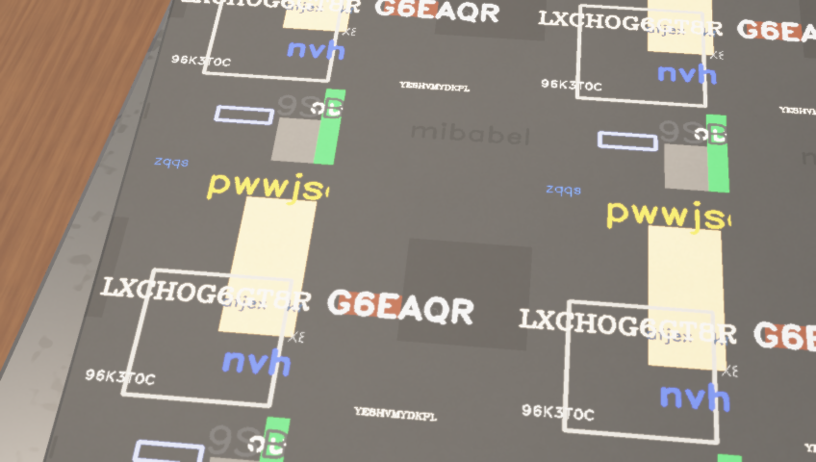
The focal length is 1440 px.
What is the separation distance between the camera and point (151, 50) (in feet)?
1.320

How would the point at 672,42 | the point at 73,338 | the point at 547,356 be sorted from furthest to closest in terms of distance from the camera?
the point at 73,338 > the point at 672,42 > the point at 547,356

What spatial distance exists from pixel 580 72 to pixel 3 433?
0.505ft

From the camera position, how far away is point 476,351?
0.879ft

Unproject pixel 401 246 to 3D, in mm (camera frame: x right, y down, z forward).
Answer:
(-1, 3, 283)

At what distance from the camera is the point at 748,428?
0.257 m

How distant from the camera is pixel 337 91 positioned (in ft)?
1.009

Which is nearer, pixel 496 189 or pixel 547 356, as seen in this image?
pixel 547 356

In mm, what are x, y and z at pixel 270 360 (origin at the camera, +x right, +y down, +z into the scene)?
(-25, 24, 267)

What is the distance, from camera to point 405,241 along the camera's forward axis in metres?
0.283

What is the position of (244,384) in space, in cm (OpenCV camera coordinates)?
(-3.0, 2.8, 26.4)

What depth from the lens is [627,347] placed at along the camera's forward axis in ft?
0.879

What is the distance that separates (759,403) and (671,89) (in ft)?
0.255

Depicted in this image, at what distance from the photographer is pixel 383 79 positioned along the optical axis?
1.016 ft

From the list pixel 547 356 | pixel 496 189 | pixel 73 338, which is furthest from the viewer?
pixel 73 338

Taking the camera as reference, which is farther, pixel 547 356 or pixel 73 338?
pixel 73 338

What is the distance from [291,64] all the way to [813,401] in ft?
0.428

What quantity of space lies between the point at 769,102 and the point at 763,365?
0.216 ft

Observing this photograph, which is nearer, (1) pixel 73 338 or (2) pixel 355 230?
(2) pixel 355 230

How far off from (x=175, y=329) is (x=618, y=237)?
0.288ft

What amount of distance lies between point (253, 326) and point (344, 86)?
0.063 meters

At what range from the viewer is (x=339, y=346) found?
269 millimetres

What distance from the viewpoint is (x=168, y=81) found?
31.0 cm
